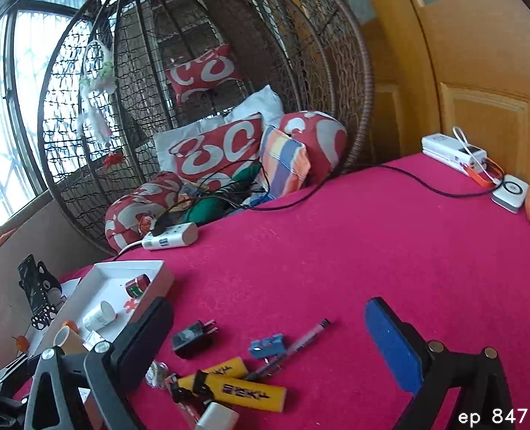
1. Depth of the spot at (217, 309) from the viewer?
Roughly 0.267 m.
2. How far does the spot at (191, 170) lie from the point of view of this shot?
Roughly 0.820 m.
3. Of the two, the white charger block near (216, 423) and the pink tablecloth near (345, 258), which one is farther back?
The pink tablecloth.
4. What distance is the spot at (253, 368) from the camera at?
Roughly 0.182 m.
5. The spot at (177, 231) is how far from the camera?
Roughly 0.424 m.
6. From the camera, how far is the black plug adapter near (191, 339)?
Roughly 0.212 m.
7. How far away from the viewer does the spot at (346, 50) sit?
Roughly 0.456 m.
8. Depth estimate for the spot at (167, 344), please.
Roughly 0.234 m.
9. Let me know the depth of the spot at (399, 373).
Roughly 0.061 m.
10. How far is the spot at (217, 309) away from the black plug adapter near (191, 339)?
Roughly 0.060 m.
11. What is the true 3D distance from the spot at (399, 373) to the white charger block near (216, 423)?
Roughly 0.144 m.
